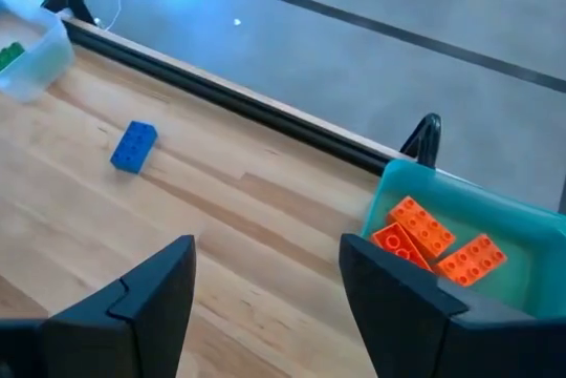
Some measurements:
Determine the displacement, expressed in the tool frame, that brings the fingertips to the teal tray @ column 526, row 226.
11.0 inches right, then 3.9 inches down, then 8.3 inches forward.

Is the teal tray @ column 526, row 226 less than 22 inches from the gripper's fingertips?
Yes.

